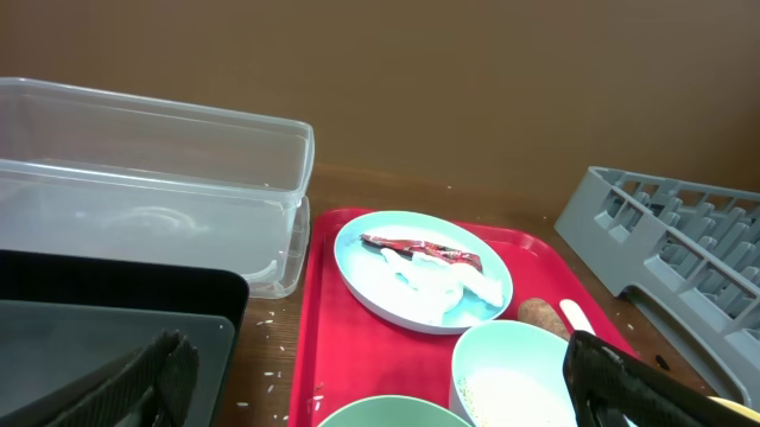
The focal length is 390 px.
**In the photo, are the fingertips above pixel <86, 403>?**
Yes.

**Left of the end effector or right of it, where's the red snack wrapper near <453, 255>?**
Right.

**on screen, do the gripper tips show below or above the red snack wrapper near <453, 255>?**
Below.

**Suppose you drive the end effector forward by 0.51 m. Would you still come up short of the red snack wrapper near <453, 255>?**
No.

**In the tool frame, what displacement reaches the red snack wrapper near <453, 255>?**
Right: 0.080 m, down: 0.154 m and forward: 0.293 m.

